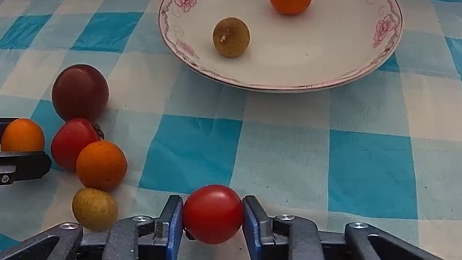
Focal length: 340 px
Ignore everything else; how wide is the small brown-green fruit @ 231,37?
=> 2.7cm or so.
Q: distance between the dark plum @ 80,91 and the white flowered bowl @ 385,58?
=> Looks like 19.9cm.
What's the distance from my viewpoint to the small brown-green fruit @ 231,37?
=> Its depth is about 23.1cm.
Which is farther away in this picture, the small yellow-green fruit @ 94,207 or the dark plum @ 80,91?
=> The dark plum is deeper.
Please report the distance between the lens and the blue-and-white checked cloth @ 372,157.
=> Somewhere near 19.0cm.
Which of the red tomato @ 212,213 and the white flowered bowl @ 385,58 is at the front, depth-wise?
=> Closer: the red tomato
